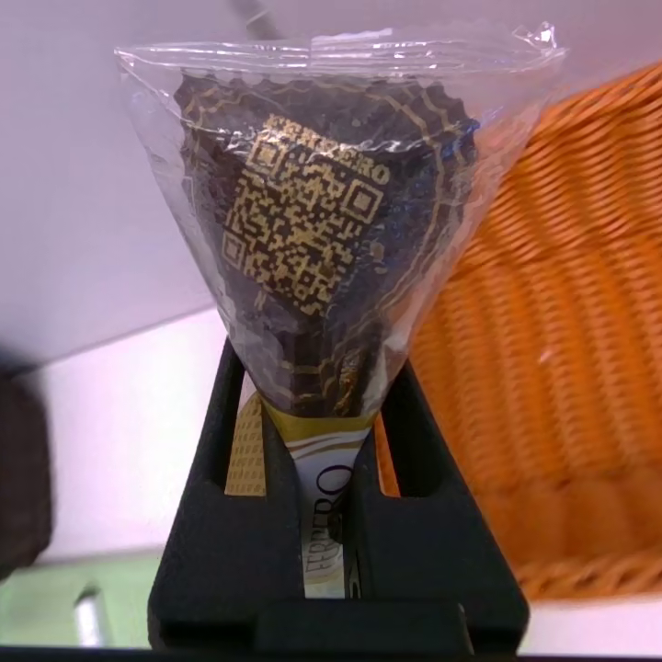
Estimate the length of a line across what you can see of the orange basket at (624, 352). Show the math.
True span ~ 21.1 cm
Edge pixels: (622, 79), (622, 593)
Span in pixels = 593 - 79 = 514 px
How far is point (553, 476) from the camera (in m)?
0.298
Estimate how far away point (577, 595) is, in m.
0.221
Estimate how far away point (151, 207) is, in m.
0.316
